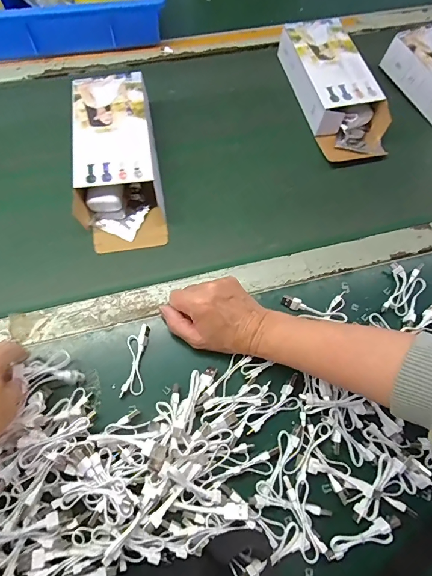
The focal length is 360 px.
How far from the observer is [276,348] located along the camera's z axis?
0.36m

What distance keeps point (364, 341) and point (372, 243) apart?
20.2 cm

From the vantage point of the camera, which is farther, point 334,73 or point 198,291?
point 334,73

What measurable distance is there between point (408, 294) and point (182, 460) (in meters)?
0.32

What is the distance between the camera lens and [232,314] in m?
0.37

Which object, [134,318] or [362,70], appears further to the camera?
[362,70]

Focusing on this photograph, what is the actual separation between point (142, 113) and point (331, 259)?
1.040 ft

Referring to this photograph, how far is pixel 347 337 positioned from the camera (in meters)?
0.32

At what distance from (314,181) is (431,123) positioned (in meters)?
0.22

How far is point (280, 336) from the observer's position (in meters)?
0.35

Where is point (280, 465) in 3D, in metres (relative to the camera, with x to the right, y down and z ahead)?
(0.064, 0.178, 0.357)

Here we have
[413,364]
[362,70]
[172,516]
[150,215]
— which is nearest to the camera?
[413,364]

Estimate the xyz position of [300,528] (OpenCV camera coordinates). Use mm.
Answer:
(79, 224, 333)

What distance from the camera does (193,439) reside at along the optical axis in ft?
1.12

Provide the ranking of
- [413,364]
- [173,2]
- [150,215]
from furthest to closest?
[173,2] → [150,215] → [413,364]

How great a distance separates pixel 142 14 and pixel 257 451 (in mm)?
636

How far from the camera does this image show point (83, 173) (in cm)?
44.0

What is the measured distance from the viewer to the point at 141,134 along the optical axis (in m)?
0.47

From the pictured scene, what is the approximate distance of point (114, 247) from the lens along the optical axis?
0.46 meters

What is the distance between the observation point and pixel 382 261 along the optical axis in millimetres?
459

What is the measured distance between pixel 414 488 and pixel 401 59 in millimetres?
612

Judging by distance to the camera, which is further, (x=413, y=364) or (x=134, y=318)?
(x=134, y=318)

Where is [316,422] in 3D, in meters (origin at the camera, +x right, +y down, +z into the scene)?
(0.105, 0.141, 0.374)
